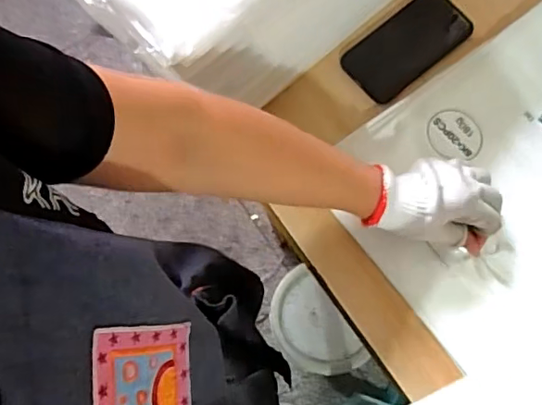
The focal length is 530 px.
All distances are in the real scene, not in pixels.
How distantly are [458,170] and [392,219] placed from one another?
8.2 cm

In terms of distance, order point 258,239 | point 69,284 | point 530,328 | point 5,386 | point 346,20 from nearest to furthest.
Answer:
point 5,386 → point 69,284 → point 530,328 → point 346,20 → point 258,239

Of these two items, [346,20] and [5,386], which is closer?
[5,386]

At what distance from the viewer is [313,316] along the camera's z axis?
112.1cm

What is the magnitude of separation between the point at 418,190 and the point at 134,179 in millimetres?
262

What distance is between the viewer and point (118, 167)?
36.0 cm

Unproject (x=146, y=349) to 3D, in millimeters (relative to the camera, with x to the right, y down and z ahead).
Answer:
(-70, 84, 299)

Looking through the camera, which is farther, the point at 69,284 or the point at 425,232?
the point at 425,232

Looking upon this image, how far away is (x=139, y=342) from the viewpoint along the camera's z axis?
294mm

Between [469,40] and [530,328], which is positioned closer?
[530,328]

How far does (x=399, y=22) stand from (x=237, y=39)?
22.8cm

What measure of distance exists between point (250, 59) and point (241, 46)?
2.1cm

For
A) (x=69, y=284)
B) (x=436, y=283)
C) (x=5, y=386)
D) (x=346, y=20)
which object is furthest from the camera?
(x=346, y=20)

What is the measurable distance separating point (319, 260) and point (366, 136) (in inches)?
5.65

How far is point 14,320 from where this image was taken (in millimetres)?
227

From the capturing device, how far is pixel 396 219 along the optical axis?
1.652 feet

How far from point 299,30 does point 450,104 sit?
7.31 inches

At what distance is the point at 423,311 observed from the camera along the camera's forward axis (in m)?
0.536

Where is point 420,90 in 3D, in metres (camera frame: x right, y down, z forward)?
(0.169, -0.124, 0.605)

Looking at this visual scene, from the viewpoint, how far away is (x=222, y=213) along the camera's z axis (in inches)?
56.69

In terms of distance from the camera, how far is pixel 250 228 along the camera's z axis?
56.33 inches

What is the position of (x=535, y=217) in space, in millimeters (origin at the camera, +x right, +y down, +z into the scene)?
(279, 16, 541)

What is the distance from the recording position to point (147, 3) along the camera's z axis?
1.535 feet
